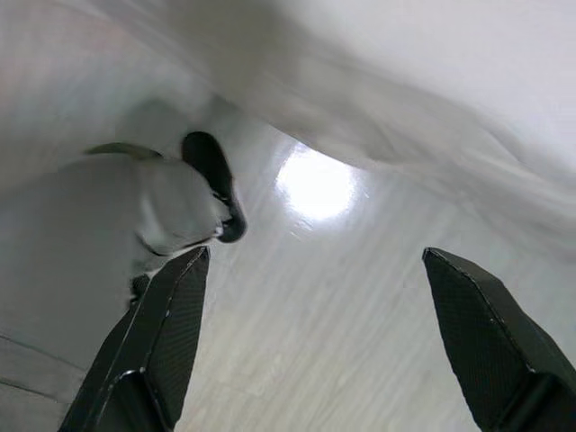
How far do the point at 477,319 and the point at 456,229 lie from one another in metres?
0.592

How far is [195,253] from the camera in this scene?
10.2cm

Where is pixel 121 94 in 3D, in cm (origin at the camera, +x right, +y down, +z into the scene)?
(-25.5, -17.8, 55.4)

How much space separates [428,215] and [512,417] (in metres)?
0.598

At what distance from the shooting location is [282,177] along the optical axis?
23.55 inches

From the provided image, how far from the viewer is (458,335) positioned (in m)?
0.092

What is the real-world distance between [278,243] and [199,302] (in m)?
0.517

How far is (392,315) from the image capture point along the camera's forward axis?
671mm

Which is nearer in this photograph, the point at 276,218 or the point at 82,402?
the point at 82,402

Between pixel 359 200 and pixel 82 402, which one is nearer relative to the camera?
pixel 82 402

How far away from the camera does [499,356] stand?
7.5 centimetres

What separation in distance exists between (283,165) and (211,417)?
48.3cm

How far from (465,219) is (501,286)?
590 millimetres

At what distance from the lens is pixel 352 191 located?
0.606m

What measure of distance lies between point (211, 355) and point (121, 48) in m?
0.523

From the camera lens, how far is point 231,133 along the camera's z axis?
1.879 feet

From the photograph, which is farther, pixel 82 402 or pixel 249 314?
pixel 249 314

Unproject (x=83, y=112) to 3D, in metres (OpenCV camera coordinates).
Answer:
(-0.314, -0.151, 0.556)

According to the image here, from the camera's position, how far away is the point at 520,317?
0.077 meters

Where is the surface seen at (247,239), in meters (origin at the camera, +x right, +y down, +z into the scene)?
(-0.067, 0.047, 0.608)

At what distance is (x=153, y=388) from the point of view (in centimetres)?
7.0
